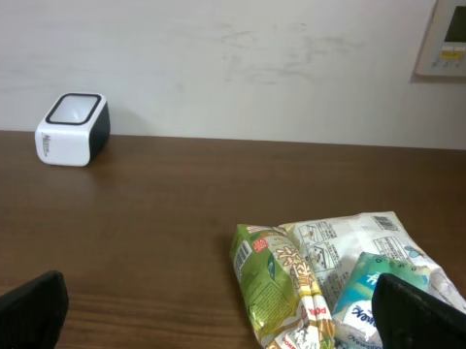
Estimate how far the green pouch sits to the left or right of the gripper tips.
[1] 1.8in to the right
[2] 1.8in to the left
Answer:
1
Compute the distance along the gripper's forward axis from the finger tips to the teal-and-white packet.
[1] 0.8in
[2] 3.7in
[3] 1.7in
[4] 0.4in
Answer:
2
Going 2.1in along the direction the fingers point: short of the green pouch still?
[1] Yes
[2] No
Answer:
1
Would a 13in advance of the TCP along its approach vector fall short of the white printed bag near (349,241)?
[1] Yes
[2] No
Answer:
2
Exercise: find the lateral displacement from the fingertips to the white printed bag.
[1] 4.8in to the right
[2] 4.8in to the left
Answer:
1
What is the vertical displacement of the teal-and-white packet from the gripper axis in the end effector's frame?
[1] 4.1in up
[2] 4.1in down
Answer:
2
